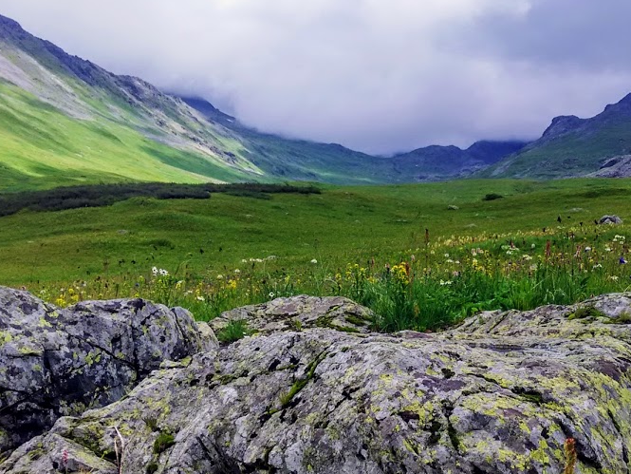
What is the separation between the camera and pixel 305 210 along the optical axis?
7390 centimetres

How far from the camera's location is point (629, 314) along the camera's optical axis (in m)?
7.21

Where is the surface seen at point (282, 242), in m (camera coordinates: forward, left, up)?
(50.44, 2.73, -0.62)

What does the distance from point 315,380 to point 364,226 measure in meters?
55.6

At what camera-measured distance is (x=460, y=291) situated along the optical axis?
10.5 m

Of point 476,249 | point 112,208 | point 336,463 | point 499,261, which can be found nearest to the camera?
point 336,463

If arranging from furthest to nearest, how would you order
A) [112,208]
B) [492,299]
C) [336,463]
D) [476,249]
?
[112,208] → [476,249] → [492,299] → [336,463]

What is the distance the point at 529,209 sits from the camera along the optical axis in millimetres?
64358

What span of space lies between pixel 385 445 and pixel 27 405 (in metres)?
4.74

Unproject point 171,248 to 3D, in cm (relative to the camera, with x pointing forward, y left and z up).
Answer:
(4753, 1151, -106)

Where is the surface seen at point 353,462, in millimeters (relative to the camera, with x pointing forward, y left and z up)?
(4217, -299, -1723)

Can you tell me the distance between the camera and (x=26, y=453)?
5710mm

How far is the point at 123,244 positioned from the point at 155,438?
151 ft

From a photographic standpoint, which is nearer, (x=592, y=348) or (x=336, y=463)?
(x=336, y=463)

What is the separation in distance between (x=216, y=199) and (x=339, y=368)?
75610 mm

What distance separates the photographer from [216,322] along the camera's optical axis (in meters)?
10.1

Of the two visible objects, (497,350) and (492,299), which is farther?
(492,299)

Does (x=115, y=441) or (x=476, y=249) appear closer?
(x=115, y=441)

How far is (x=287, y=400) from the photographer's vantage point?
17.1 feet

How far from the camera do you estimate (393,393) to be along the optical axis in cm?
455

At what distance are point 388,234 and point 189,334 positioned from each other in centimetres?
4407

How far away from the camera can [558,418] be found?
14.0 feet

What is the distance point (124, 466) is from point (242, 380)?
1.30 m
